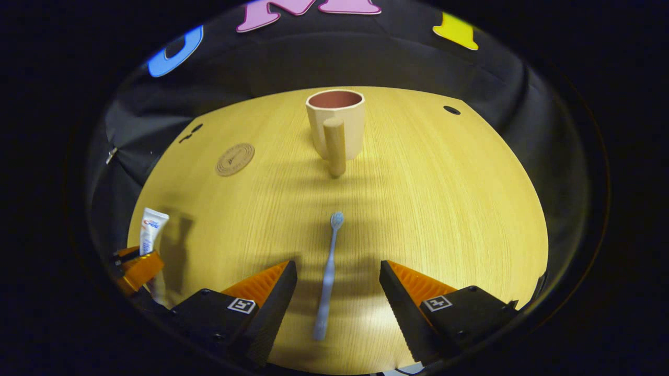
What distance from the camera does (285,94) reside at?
0.436 metres

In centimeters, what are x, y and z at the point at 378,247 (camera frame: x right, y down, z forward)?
(4.9, 7.0, 17.5)

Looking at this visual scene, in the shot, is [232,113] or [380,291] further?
[232,113]

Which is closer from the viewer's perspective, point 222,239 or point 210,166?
point 222,239

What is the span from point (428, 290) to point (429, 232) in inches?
4.34

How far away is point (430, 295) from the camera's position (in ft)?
0.243

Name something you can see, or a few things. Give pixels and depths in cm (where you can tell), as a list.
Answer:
- tube (151, 230)
- yellow wooden desktop (444, 209): 19.1 cm
- round brown coaster (235, 159): 27.7 cm
- beige cup (355, 127): 20.3 cm
- pale blue toothbrush (328, 277): 15.9 cm

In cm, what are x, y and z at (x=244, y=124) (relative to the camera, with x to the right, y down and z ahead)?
(-23.4, -20.2, 35.6)

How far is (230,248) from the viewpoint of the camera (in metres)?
0.184

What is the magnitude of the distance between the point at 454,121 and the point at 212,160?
57.8 centimetres

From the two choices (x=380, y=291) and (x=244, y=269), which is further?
(x=244, y=269)

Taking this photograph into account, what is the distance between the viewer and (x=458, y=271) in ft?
0.464

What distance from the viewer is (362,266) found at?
0.542ft

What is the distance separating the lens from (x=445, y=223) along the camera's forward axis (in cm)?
18.0

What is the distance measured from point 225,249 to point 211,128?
0.444m

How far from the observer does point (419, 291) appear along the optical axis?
0.083 metres

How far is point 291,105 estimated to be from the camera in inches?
14.99

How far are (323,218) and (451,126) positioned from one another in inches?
14.51
